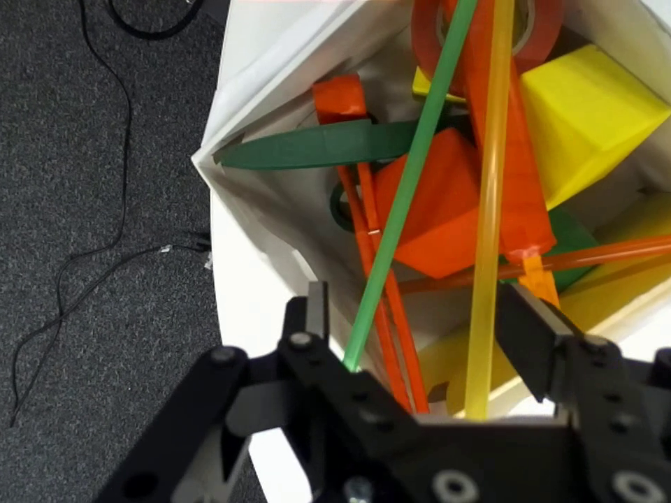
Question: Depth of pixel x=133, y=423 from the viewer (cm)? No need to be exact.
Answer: 124 cm

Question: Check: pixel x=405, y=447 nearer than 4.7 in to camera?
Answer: yes

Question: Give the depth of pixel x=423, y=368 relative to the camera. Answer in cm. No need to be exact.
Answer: 30 cm

